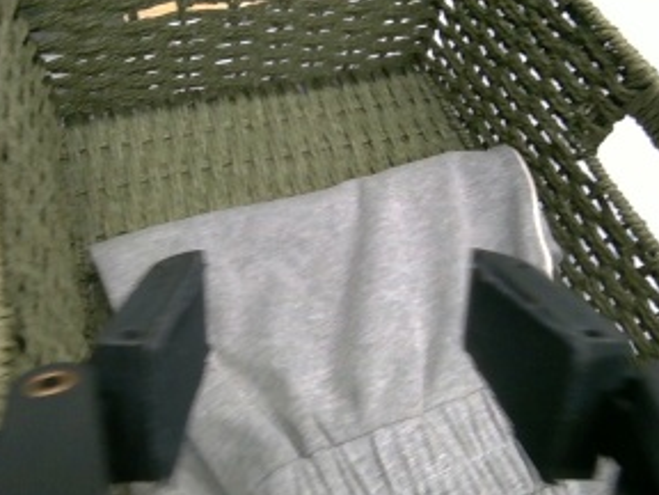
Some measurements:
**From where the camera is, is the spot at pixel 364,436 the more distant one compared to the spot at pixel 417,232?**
no

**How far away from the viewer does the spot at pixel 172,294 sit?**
approximately 3.3in

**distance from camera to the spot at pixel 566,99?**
approximately 10.1in

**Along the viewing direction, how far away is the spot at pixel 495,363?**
approximately 3.6in

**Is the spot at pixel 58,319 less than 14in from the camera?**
yes

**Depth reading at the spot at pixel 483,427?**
approximately 8.1in

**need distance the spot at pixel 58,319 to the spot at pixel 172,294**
approximately 4.7in

